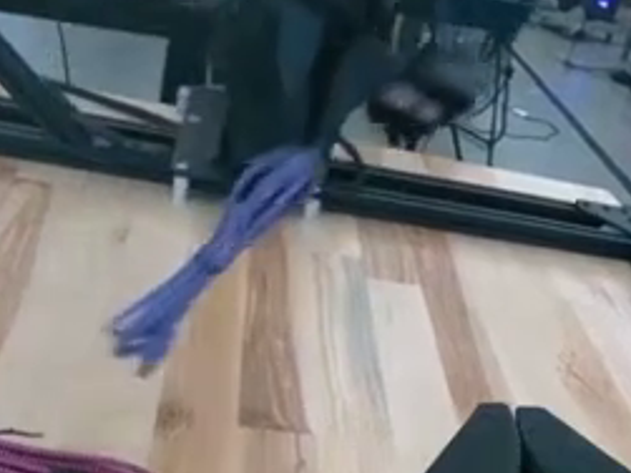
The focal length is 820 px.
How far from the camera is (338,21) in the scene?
0.383m

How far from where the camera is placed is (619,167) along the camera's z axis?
3535 mm

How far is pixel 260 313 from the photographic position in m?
0.532

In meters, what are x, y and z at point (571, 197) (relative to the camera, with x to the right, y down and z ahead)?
(0.255, -0.039, 0.789)

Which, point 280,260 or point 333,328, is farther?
point 280,260

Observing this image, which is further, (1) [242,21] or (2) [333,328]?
(2) [333,328]

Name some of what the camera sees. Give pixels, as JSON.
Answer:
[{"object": "purple cable", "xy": [214, 247]}]

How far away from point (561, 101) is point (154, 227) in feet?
13.159

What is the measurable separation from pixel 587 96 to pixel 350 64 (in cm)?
438.0

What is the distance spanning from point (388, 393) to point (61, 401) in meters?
0.178

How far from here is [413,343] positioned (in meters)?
0.534

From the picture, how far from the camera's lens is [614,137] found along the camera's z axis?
3932mm

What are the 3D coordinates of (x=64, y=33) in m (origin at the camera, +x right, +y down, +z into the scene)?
(-0.266, -0.217, 0.953)

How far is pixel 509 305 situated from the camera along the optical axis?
1.973 ft

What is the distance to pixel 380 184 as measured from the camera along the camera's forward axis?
722mm

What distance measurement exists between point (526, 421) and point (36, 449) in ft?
1.060

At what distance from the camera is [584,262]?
27.10 inches

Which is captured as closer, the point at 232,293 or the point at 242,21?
the point at 242,21
